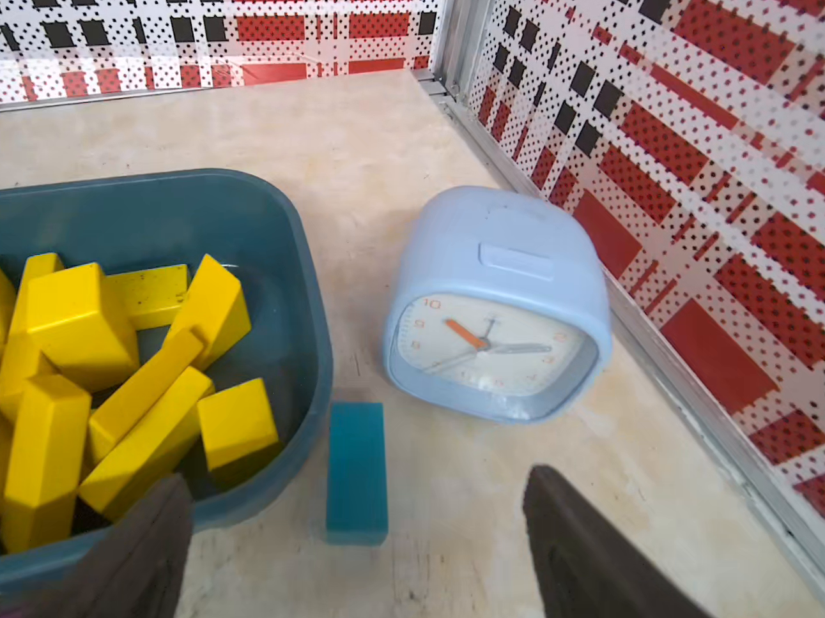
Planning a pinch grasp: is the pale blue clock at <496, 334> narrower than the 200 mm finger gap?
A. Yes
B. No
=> A.
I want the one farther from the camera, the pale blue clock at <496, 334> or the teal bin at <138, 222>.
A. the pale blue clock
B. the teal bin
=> B.
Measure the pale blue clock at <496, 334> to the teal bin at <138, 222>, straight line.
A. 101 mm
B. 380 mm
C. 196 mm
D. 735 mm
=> C.
